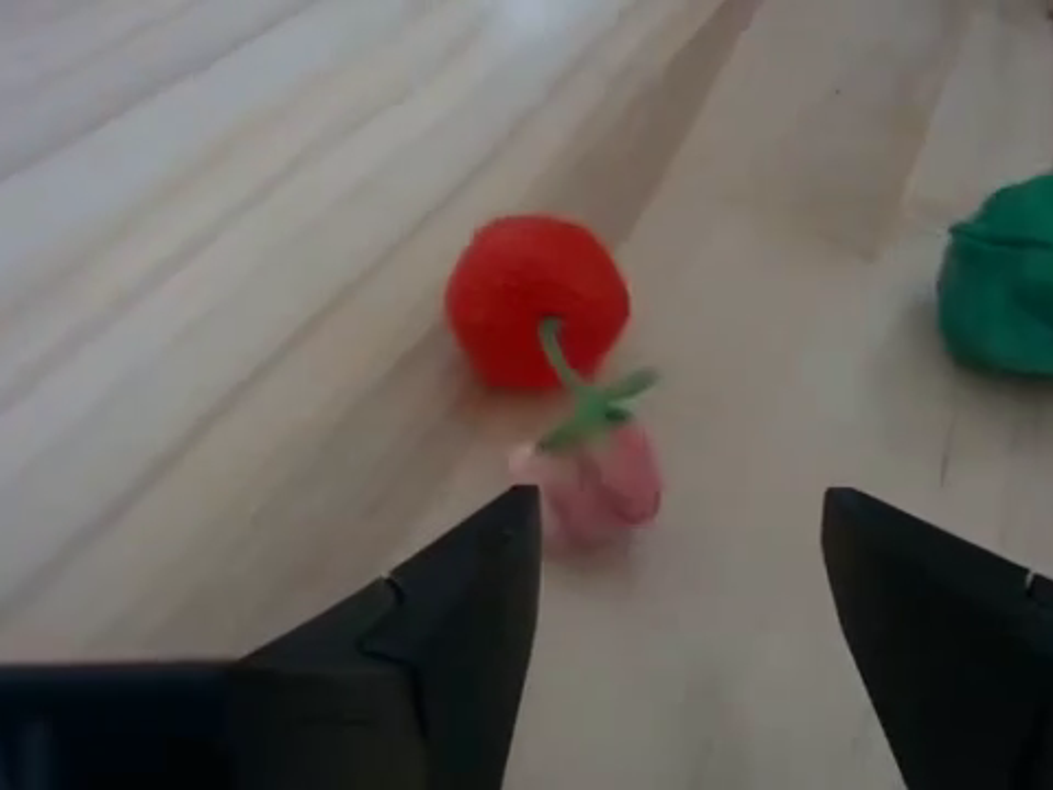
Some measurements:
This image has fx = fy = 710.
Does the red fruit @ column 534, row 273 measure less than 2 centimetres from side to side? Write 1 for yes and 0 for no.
0
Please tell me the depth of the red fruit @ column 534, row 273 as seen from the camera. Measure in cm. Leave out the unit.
14
